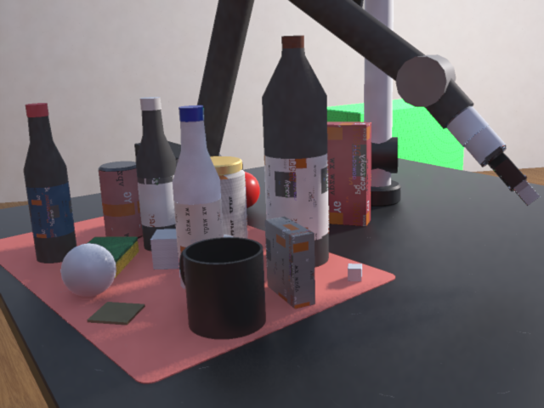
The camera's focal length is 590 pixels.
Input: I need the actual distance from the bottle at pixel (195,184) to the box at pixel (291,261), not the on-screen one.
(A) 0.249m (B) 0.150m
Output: B
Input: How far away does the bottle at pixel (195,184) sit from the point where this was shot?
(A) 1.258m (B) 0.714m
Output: B
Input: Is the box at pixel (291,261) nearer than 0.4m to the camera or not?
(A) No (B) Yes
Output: A
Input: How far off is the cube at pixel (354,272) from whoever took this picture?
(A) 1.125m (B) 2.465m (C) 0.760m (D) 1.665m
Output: C
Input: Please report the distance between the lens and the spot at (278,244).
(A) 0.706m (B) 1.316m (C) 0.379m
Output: A
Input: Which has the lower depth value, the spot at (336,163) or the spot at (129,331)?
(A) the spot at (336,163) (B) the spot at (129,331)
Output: B
